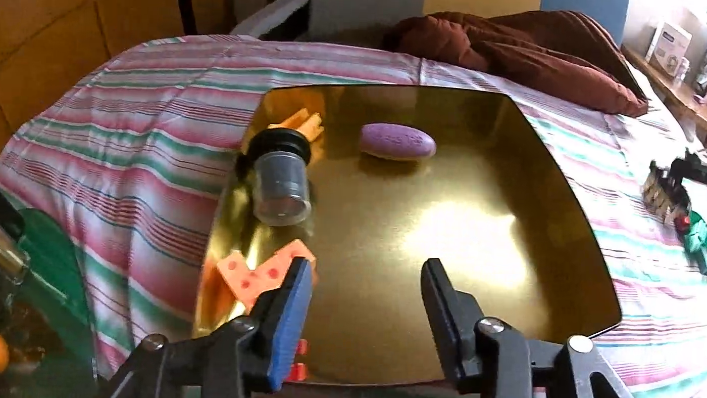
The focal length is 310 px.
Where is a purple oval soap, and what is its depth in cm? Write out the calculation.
Pixel: (398, 141)
Opposite edges: (359, 138), (436, 147)
Apparent size = √((436 − 359)² + (147 − 138)²) = 78 px
Actual size ≈ 7.7 cm
Depth = focal length × actual size / apparent size = 310 × 7.7 / 78 = 30.6 cm
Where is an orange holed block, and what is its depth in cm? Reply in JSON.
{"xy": [261, 274], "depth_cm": 19.0}
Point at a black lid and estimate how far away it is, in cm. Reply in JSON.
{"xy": [280, 144], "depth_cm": 24.2}
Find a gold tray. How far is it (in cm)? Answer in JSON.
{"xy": [544, 234], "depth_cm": 25.3}
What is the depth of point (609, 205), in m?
0.292
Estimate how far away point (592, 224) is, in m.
0.269
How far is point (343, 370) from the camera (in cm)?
17.7
